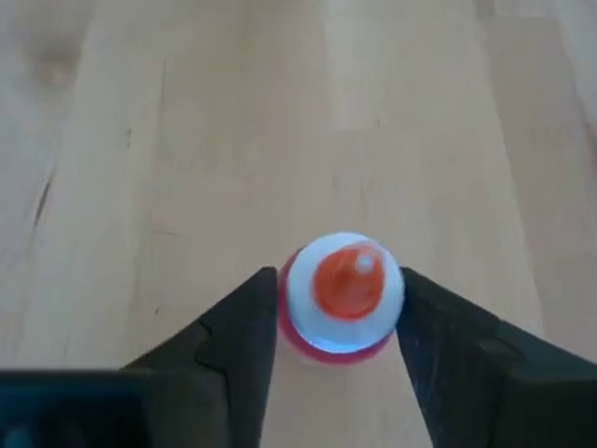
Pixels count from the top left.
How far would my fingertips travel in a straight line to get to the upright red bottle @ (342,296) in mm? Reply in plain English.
The distance separating the upright red bottle @ (342,296) from the fingertips is 18 millimetres.
